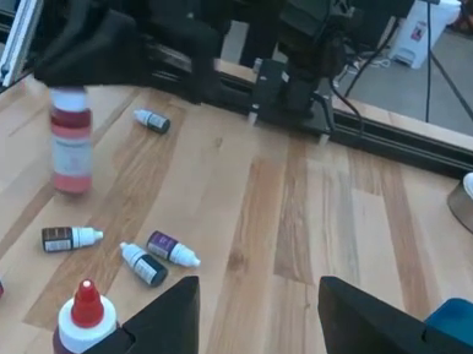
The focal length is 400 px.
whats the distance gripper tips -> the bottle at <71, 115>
My estimate: 10.8 inches.
